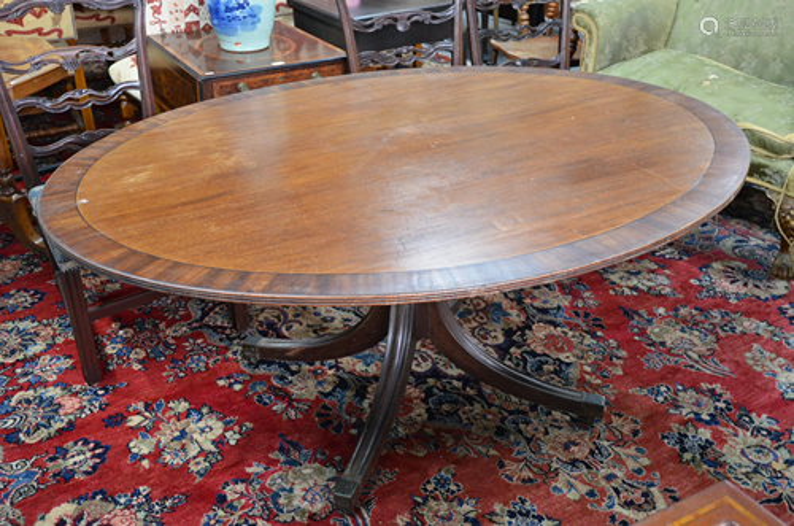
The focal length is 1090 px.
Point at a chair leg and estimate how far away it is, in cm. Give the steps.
Location: (80, 321)
Edge pixels: (67, 269), (94, 383)
Apparent size = √((94 - 67)² + (383 - 269)²) = 117 px
True size ≈ 30.2 cm
Distance = focal length · true size / apparent size = 1090 · 30.2 / 117 = 281.4 cm
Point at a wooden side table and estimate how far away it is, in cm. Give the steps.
Location: (235, 70)
Edge pixels: (153, 72), (345, 54)
Apparent size = √((345 - 153)² + (72 - 54)²) = 193 px
True size ≈ 58.6 cm
Distance = focal length · true size / apparent size = 1090 · 58.6 / 193 = 331.0 cm
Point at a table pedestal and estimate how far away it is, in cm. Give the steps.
Location: (399, 372)
Edge pixels: (243, 359), (605, 401)
Apparent size = √((605 - 243)² + (401 - 359)²) = 364 px
True size ≈ 89.0 cm
Distance = focal length · true size / apparent size = 1090 · 89.0 / 364 = 266.5 cm
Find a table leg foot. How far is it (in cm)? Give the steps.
Location: (380, 407)
Edge pixels: (346, 510), (413, 305)
Apparent size = √((413 - 346)² + (510 - 305)²) = 216 px
True size ≈ 51.5 cm
Distance = focal length · true size / apparent size = 1090 · 51.5 / 216 = 259.9 cm
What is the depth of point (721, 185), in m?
2.206
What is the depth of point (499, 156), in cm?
233.3
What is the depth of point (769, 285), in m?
3.248
